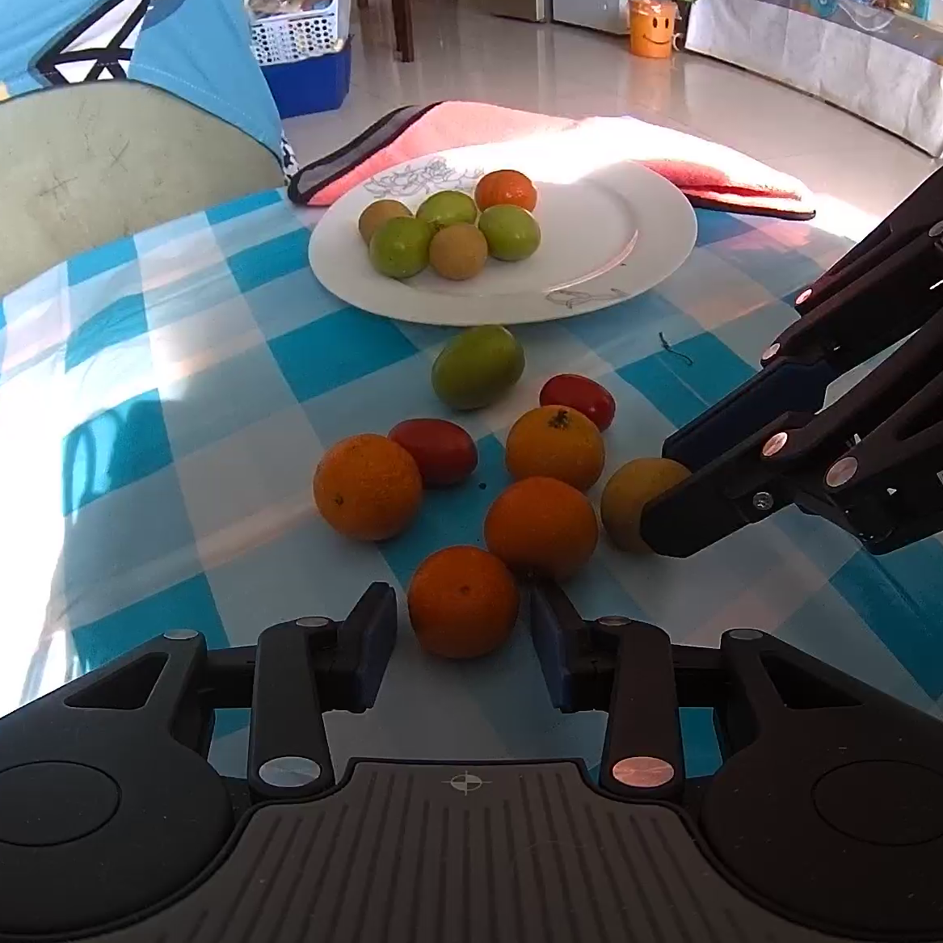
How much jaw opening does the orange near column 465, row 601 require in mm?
28
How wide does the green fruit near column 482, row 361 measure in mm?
35
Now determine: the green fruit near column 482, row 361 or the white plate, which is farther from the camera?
white plate
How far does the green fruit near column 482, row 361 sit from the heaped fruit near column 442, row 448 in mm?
39
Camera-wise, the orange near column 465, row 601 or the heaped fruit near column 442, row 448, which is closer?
orange
